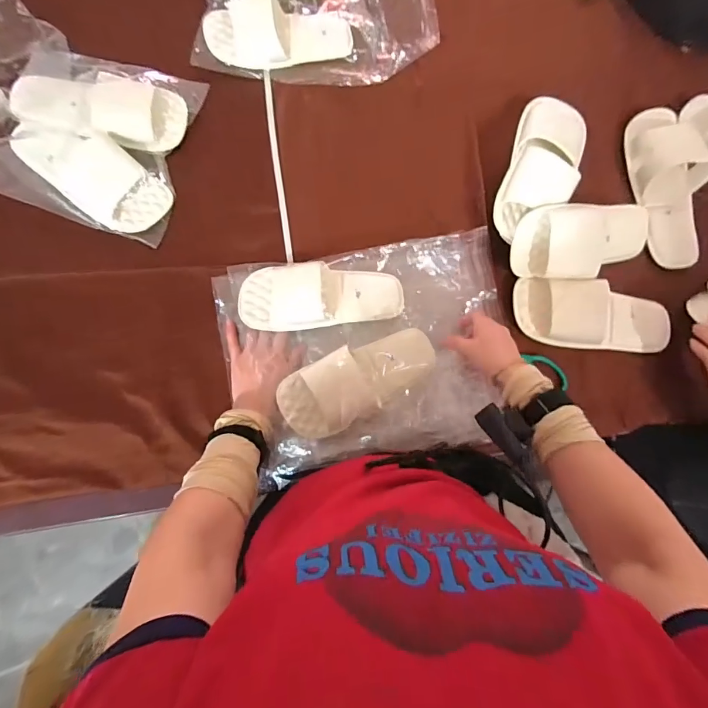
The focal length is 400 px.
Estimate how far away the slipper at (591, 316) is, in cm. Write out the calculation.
Opposite edges: (512, 308), (669, 319)
Actual span across the line of sight ≈ 24.1 cm
Apparent span = sqrt((669 - 512)^2 + (319 - 308)^2) = 157 px
Depth = focal length * actual span / apparent span = 400 * 24.1 / 157 = 61.4 cm
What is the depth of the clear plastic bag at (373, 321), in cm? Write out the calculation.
Opposite edges: (220, 341), (497, 294)
Actual span across the line of sight ≈ 39.7 cm
Apparent span = sqrt((497 - 220)^2 + (341 - 294)^2) = 281 px
Depth = focal length * actual span / apparent span = 400 * 39.7 / 281 = 56.5 cm
